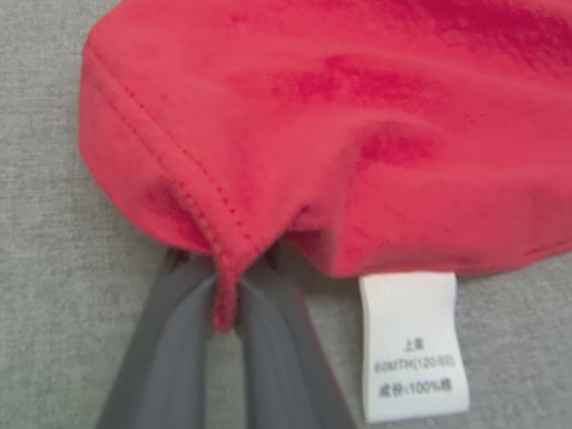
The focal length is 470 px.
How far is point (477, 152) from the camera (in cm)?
14.6
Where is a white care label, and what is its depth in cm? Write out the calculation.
Pixel: (413, 344)
Edges: (403, 273), (418, 418)
Span in pixels = sqrt((418 - 403)**2 + (418 - 273)**2) = 146 px
True span ~ 3.2 cm
Depth = focal length * true span / span in pixels = 470 * 3.2 / 146 = 10.3 cm
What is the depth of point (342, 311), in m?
0.117
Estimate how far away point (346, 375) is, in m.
0.108
